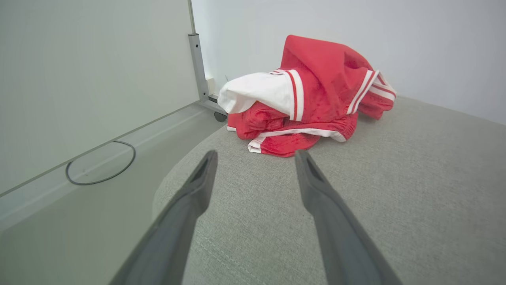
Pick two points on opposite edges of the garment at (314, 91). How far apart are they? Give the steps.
Physical size ≈ 20.7 cm
Edges: (250, 141), (362, 55)
Size in pixels = √((362 - 250)² + (141 - 55)²) = 141 px
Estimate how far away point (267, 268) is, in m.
0.17
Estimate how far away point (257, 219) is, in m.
0.20
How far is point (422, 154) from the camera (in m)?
0.25
